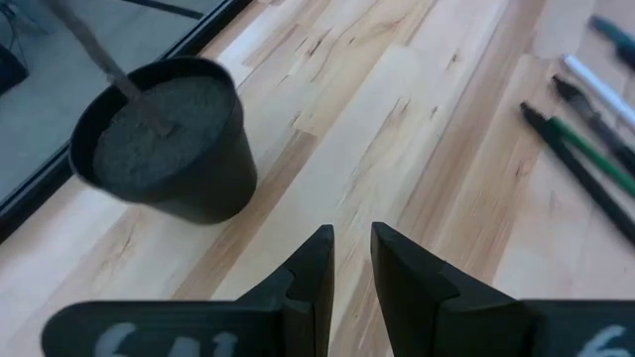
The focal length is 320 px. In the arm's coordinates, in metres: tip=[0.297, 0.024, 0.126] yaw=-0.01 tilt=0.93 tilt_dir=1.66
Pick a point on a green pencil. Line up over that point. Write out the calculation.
Green pencil: at (620, 178)
Where the gripper would land: (361, 317)
Error right in the image ≈ 0.201 m
Error up in the image ≈ 0.090 m
Image right, in the arm's axes = (cos(yaw), sin(yaw)) = (cos(-0.01), sin(-0.01)) = (1.000, -0.010)
Image up, in the arm's axes = (-sin(yaw), cos(yaw)) = (0.010, 1.000)
Move = error right × image right + error up × image up = 0.201 × (1.000, -0.010) + 0.090 × (0.010, 1.000) = (0.202, 0.088) m
Target = tip + move = (0.297, 0.024) + (0.202, 0.088) = (0.499, 0.112) m
Distance to move = √(0.202² + 0.088²) = 0.220 m
Lined up before the move (within 0.02 m)? 0.220 ≥ 0.02, so no
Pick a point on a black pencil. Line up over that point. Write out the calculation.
Black pencil: at (534, 118)
Where the gripper would land: (361, 317)
Error right in the image ≈ 0.160 m
Error up in the image ≈ 0.154 m
Image right, in the arm's axes = (cos(yaw), sin(yaw)) = (cos(-0.01), sin(-0.01)) = (1.000, -0.010)
Image up, in the arm's axes = (-sin(yaw), cos(yaw)) = (0.010, 1.000)
Move = error right × image right + error up × image up = 0.160 × (1.000, -0.010) + 0.154 × (0.010, 1.000) = (0.162, 0.152) m
Target = tip + move = (0.297, 0.024) + (0.162, 0.152) = (0.459, 0.176) m
Distance to move = √(0.162² + 0.152²) = 0.222 m
Lined up before the move (within 0.02 m)? 0.222 ≥ 0.02, so no
